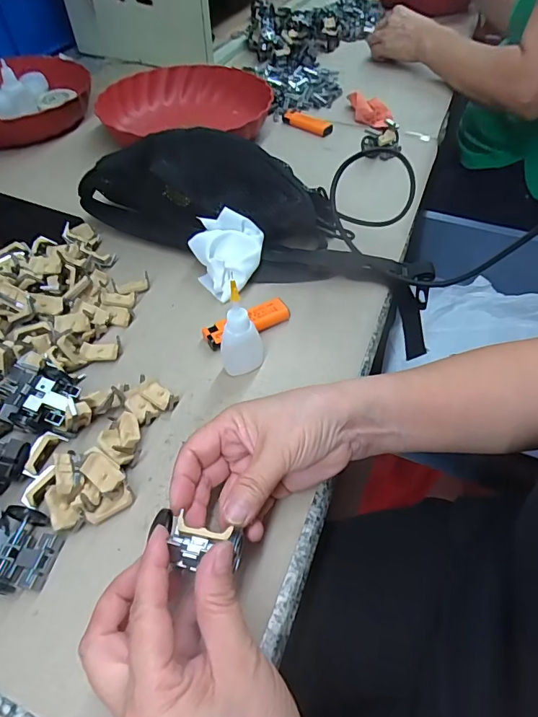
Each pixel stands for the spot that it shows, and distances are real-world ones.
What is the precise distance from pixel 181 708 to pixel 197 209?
1.317ft

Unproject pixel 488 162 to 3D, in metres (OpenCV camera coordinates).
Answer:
(0.396, -0.353, 0.797)

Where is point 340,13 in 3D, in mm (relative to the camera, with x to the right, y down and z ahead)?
(159, -773, 990)

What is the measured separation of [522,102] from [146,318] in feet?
2.167

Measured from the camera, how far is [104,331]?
1.344 ft

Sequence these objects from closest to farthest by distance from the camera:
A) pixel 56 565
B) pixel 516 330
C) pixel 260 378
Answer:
pixel 56 565, pixel 260 378, pixel 516 330

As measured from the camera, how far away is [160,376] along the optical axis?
377 mm

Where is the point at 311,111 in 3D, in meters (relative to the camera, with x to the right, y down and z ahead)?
(0.070, -0.401, 0.718)

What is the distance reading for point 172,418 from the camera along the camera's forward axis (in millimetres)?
354

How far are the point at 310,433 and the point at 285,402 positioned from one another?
2.7 cm

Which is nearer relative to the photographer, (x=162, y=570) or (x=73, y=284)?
(x=162, y=570)

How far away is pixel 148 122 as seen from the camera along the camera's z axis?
717mm

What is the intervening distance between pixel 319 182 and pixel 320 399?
0.487 metres

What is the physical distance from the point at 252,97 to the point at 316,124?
4.48 inches

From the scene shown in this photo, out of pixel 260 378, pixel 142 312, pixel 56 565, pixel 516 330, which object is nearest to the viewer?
pixel 56 565

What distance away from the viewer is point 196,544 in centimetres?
23.9

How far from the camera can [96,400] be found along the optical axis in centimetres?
33.8

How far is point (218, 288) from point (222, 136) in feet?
0.517

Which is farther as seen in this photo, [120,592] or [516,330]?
[516,330]

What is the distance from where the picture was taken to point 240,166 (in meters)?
0.449

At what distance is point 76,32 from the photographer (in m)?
0.890

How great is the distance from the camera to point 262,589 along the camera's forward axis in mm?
278

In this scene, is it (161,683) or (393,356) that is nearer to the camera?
(161,683)
